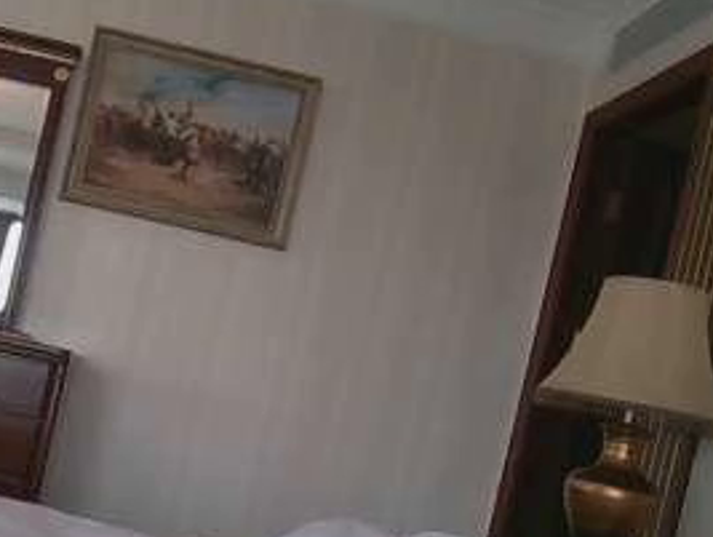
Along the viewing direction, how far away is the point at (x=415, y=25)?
Looks like 3.87 metres.
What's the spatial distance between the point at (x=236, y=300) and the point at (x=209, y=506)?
Straight line: 0.72 metres.
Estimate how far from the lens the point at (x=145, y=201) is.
That's 3.60 metres.
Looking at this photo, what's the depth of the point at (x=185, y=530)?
Roughly 3.52 metres from the viewpoint.
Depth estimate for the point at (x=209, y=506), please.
I'd say 3.55 metres.
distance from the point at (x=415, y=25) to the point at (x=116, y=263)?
I get 1.34 metres.
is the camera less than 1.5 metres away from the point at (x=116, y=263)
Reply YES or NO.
NO
